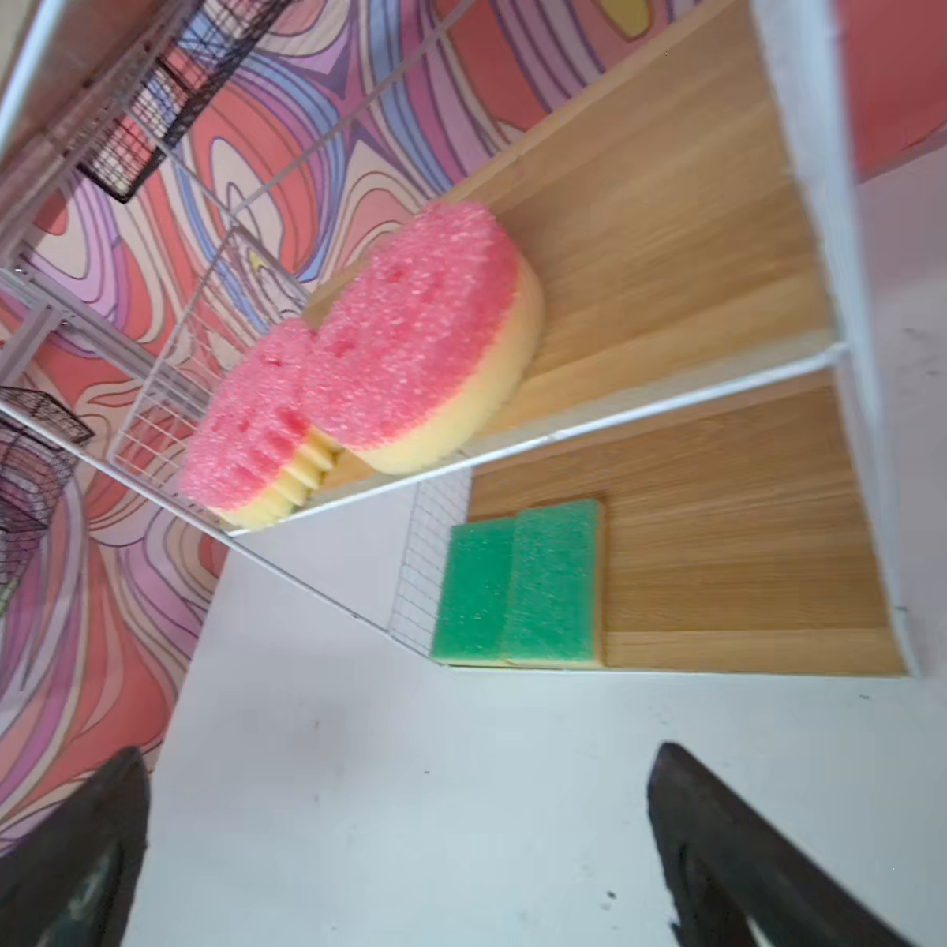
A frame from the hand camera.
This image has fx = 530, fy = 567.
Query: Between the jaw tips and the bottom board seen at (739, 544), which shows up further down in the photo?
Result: In the photo, the jaw tips appear further down.
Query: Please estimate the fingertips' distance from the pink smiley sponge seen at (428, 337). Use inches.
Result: Around 5.0 inches to the pink smiley sponge seen at (428, 337).
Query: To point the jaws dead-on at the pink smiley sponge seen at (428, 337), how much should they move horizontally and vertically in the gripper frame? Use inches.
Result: The alignment correction needed for the pink smiley sponge seen at (428, 337) in gripper coordinates is 0.4 inches right and 1.8 inches up.
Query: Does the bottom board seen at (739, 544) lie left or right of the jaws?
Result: Hmm, right.
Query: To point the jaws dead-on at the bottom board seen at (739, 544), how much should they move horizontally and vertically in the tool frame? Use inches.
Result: The in-plane displacement from the gripper axis to the bottom board seen at (739, 544) amounts to 8.8 inches right and 4.2 inches down.
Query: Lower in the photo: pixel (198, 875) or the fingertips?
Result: Pixel (198, 875) is lower in the photo.
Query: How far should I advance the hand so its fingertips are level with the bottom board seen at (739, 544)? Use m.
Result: It's 0.230 meters.
